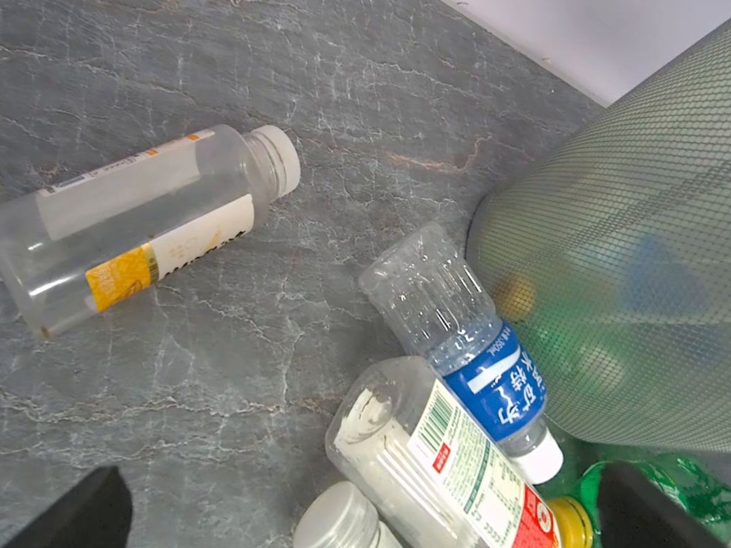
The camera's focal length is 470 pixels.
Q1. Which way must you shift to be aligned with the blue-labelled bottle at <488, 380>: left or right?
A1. Right.

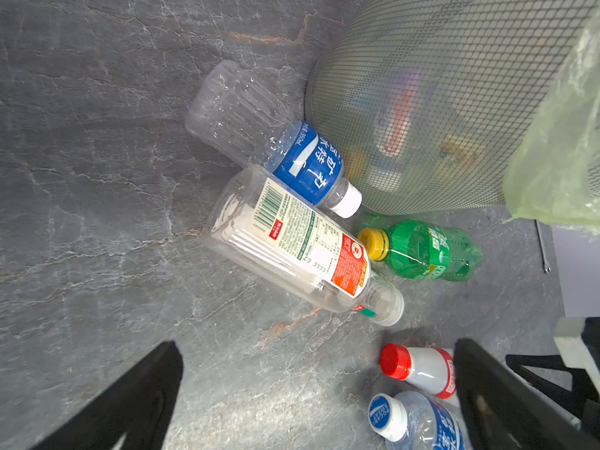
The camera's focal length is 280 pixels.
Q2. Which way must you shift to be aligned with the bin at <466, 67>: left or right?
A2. Right.

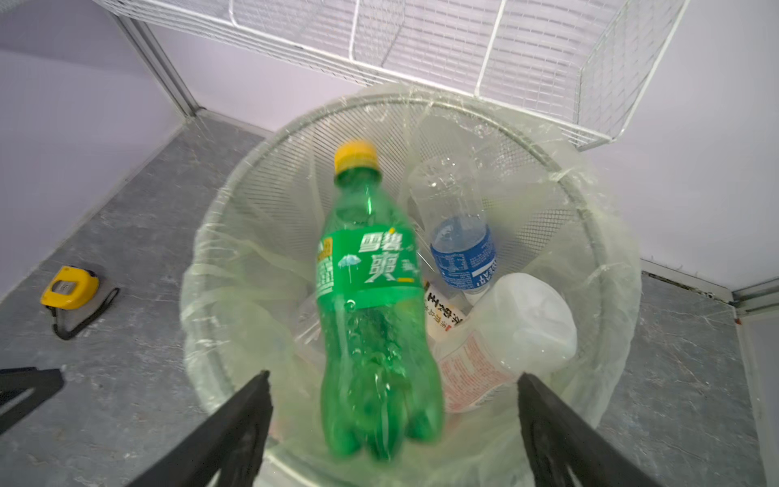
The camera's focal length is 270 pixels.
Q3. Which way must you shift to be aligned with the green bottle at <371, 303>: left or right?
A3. Left.

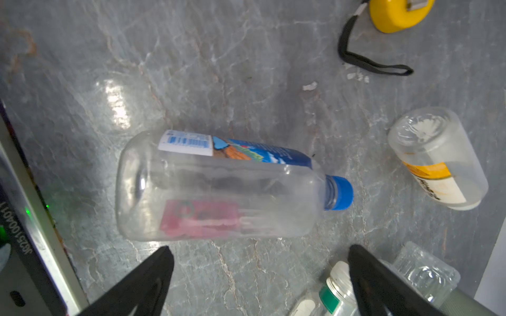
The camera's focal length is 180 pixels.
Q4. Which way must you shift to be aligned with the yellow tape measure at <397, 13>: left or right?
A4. Right.

